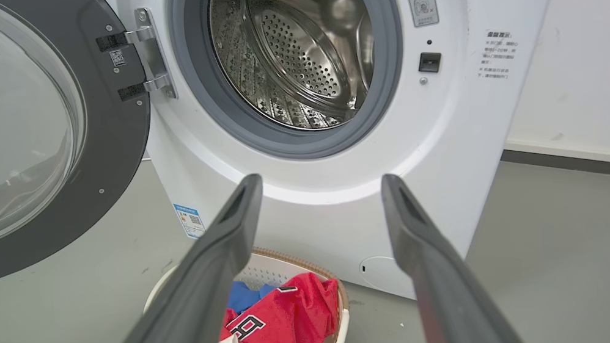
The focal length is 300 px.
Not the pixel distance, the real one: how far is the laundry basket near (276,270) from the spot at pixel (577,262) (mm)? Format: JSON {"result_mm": 658}
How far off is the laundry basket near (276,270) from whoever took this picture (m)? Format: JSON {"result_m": 0.561}
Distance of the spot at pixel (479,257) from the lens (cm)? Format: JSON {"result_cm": 66.9}
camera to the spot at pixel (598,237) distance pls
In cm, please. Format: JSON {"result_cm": 67.1}
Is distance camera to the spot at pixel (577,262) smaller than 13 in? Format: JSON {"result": false}
